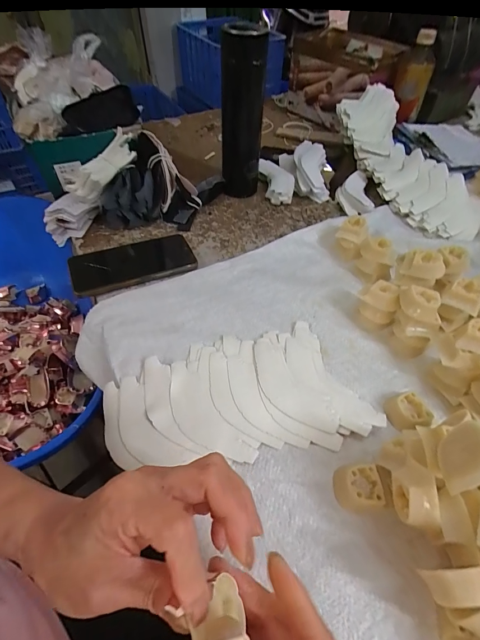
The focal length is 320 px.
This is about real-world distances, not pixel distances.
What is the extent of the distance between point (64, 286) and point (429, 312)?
73.6 centimetres

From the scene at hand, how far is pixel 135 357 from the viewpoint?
0.348 metres

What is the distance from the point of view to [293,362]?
35.3 cm

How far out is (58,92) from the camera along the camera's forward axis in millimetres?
484

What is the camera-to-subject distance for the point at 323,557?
0.814 feet

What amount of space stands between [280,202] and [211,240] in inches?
6.31

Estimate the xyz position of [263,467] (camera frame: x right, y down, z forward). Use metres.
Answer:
(0.021, 0.132, 0.287)

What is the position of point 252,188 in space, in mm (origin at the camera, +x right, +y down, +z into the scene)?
(23, -241, 587)

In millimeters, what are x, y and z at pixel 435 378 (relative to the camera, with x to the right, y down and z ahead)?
(210, 63, 344)

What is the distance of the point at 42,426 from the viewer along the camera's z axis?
1.545ft

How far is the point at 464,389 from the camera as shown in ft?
1.053

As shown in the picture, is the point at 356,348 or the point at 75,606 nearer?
the point at 75,606

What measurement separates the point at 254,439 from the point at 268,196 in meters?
0.437

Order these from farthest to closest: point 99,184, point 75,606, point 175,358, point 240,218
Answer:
point 240,218
point 99,184
point 175,358
point 75,606

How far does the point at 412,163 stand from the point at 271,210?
282 millimetres

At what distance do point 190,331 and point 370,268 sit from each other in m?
0.258

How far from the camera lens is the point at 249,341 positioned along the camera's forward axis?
1.213 ft

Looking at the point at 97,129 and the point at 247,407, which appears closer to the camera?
the point at 247,407

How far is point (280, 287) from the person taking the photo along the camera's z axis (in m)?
0.431

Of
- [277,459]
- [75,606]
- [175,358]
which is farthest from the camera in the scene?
[175,358]

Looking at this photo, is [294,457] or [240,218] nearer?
[294,457]

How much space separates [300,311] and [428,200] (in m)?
0.334

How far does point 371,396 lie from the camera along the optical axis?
13.18 inches
